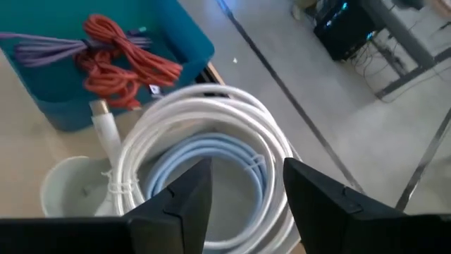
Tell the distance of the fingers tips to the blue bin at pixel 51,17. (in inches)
Roughly 10.4 in.

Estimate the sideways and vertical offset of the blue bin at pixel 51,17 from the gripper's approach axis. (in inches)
Left 7.6 in, up 3.1 in.

